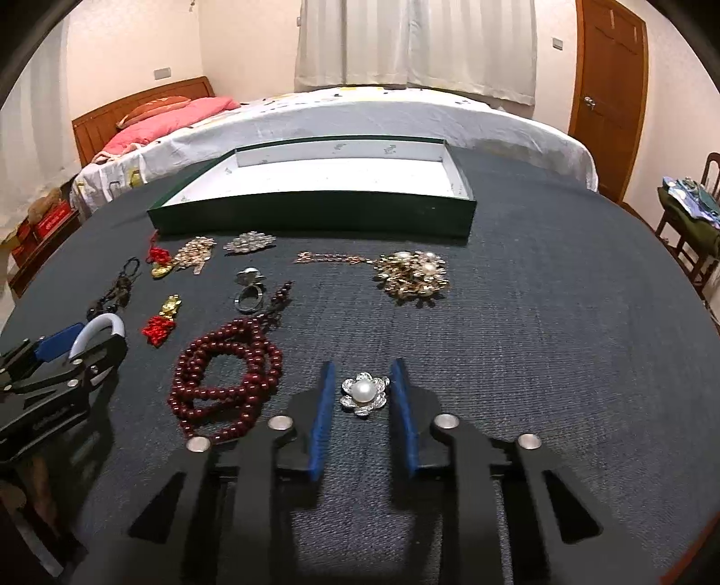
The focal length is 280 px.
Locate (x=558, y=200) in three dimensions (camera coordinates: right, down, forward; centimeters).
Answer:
(25.5, -13.3, 27.8)

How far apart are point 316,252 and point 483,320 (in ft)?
0.412

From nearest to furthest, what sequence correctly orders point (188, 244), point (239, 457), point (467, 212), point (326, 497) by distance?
point (239, 457)
point (326, 497)
point (467, 212)
point (188, 244)

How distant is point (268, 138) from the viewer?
1.826ft

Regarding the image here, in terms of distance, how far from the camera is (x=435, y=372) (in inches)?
5.04

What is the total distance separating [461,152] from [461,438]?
51.2 centimetres

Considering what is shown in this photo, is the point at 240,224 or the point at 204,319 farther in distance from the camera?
the point at 240,224

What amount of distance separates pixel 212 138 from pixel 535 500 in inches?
33.54

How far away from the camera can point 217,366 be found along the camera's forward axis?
13.3cm

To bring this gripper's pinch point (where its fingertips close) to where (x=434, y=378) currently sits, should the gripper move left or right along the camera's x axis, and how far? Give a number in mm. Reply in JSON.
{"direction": "right", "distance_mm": 33}

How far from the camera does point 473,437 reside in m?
0.069

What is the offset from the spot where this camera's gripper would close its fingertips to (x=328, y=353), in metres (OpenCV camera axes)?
(-0.019, -0.010, 0.009)

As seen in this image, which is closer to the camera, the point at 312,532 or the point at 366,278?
the point at 312,532

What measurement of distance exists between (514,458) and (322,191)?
0.647ft

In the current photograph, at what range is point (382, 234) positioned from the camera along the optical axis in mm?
213

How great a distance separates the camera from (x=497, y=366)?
0.128m

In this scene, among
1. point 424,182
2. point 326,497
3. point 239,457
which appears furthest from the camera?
point 424,182

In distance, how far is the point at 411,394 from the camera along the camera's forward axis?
94mm

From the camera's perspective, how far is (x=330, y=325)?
15.1 cm

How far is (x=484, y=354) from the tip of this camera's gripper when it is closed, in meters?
0.063

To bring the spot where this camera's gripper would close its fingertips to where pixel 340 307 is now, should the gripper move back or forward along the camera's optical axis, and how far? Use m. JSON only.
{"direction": "forward", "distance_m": 0.032}

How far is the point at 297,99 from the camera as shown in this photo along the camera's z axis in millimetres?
964

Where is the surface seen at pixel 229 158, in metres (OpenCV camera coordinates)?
(-0.211, -0.225, 0.354)

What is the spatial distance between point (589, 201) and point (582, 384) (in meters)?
0.339

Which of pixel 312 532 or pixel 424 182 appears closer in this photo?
pixel 312 532

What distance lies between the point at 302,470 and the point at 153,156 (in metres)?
1.009

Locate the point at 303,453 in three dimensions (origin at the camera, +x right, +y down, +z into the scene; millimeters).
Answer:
(-17, 42, 68)
